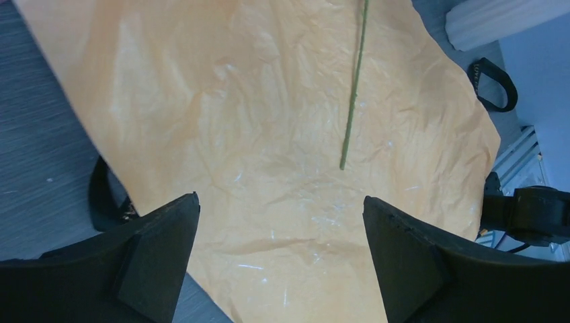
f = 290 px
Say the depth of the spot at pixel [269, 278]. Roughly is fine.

346 mm

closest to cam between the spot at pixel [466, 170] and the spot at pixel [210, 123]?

The spot at pixel [210, 123]

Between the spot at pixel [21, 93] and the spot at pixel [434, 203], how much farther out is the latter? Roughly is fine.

228 mm

